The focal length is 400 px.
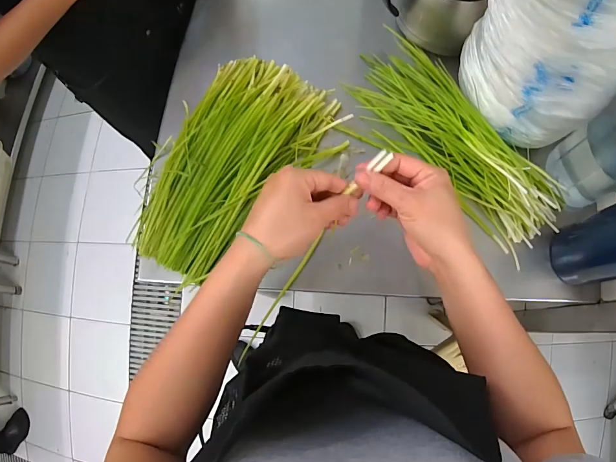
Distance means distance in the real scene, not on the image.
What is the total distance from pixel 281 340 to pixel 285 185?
214mm

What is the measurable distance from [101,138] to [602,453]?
247.2 centimetres

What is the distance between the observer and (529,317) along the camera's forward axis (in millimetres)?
642

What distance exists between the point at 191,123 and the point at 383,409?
390 mm

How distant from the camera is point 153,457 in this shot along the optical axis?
0.868 ft

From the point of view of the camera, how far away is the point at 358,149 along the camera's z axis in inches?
18.69

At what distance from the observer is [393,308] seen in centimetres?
128.7

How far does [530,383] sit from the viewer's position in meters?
0.29

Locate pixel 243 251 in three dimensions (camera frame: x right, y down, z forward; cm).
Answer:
(-5.0, 1.6, 31.0)

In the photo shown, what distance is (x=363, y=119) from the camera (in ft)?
1.61

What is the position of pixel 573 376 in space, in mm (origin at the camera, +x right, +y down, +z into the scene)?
(1024, 542, 1210)

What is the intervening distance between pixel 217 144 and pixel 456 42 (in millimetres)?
333

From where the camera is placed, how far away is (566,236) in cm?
41.2

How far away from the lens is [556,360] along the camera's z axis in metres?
1.22

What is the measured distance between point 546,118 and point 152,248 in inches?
18.20

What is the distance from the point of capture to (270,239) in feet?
1.03

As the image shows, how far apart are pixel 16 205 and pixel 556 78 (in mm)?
2062

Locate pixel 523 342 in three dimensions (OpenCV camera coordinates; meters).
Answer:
(0.190, 0.096, 0.305)
